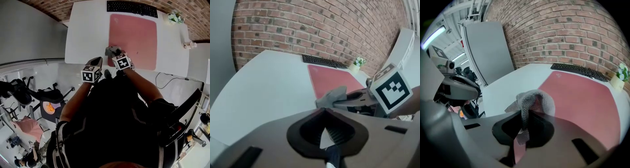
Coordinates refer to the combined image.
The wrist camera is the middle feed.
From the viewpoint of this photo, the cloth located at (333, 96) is 19 cm away.
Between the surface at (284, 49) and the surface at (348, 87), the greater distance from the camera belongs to the surface at (284, 49).
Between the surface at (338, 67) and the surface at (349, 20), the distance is 47 cm.
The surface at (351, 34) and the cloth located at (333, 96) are 68 cm apart.
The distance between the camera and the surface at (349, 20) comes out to 40 cm.
